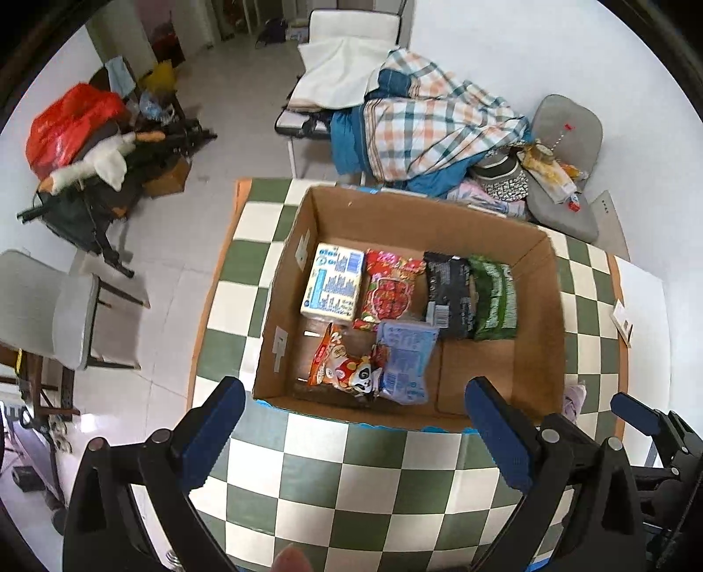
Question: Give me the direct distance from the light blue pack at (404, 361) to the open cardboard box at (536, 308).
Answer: 201 millimetres

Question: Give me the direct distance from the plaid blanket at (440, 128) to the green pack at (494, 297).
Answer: 681 millimetres

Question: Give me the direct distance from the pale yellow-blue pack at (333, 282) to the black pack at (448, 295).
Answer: 154 millimetres

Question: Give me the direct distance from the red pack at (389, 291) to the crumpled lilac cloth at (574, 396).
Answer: 336 millimetres

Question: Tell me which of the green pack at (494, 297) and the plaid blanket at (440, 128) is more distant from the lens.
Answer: The plaid blanket is farther.

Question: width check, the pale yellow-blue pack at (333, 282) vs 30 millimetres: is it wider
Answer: yes

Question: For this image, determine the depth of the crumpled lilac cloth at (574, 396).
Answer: I'd estimate 290 millimetres.

